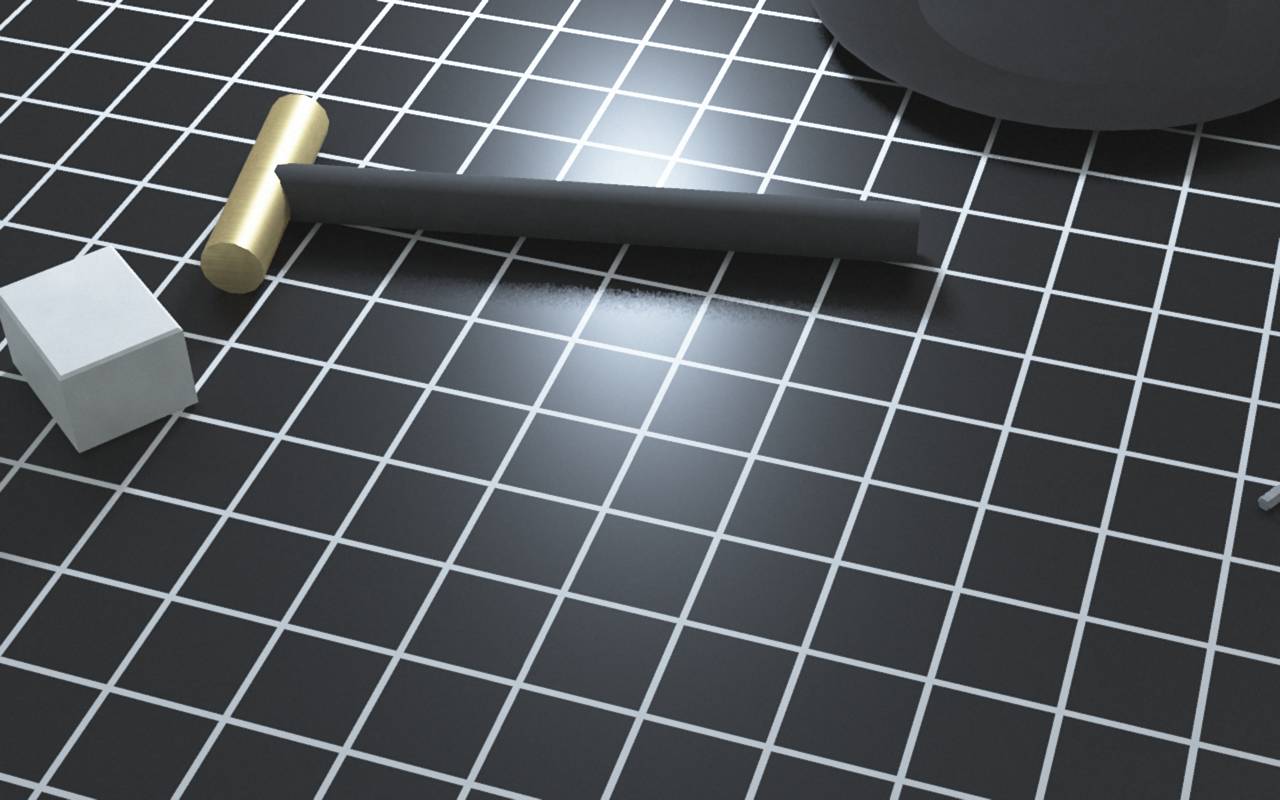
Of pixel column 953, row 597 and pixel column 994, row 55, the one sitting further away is pixel column 994, row 55.
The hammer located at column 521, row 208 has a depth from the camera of 0.874 m.
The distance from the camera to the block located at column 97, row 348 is 0.781 m.
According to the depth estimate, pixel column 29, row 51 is 1.011 m from the camera.
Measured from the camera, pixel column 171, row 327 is 0.790 m away.
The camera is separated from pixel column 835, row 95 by 0.970 m.
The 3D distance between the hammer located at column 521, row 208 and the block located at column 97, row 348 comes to 0.190 m.
